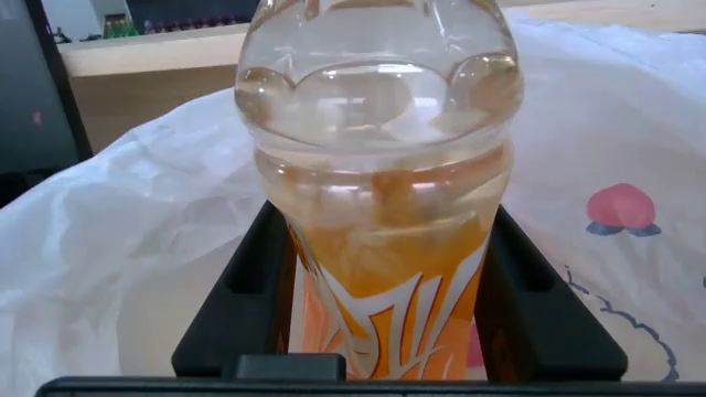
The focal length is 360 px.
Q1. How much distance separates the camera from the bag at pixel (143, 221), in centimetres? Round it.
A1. 15

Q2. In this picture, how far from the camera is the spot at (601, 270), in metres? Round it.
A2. 0.18

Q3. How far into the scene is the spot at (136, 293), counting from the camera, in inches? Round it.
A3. 6

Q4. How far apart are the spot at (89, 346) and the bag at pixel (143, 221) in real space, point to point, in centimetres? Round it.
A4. 5

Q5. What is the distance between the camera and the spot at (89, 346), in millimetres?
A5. 138

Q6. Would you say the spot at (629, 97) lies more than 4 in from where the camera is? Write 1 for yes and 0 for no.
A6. 1

